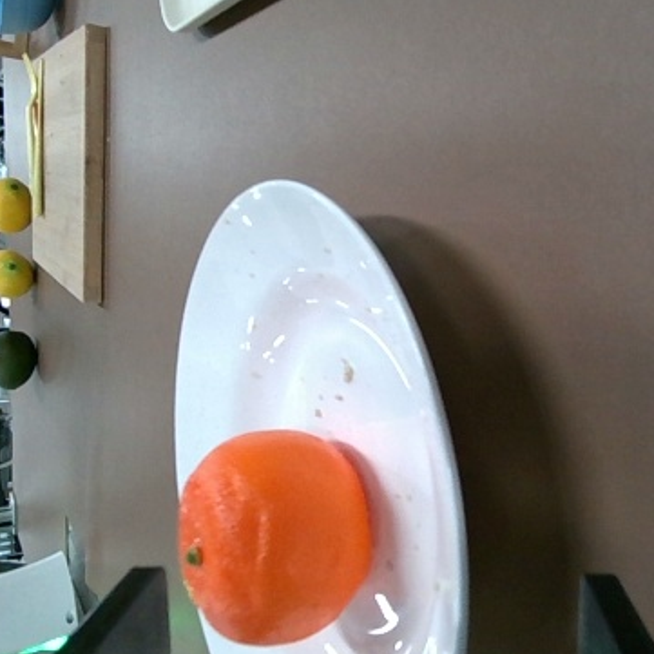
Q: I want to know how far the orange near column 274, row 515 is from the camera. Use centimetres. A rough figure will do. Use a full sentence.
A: In camera coordinates, the orange near column 274, row 515 has a depth of 23 centimeters.
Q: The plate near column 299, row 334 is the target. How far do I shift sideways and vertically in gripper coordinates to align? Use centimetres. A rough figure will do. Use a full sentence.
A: To center the plate near column 299, row 334 on the tool axis, the gripper moves 4 centimeters left and 4 centimeters up.
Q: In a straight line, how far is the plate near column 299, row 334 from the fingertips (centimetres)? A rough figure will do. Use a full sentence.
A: Measured at the fingertips, my distance to the plate near column 299, row 334 is 15 centimeters.
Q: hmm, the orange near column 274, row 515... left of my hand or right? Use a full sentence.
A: Compared with the jaws, the orange near column 274, row 515 is off to the left.
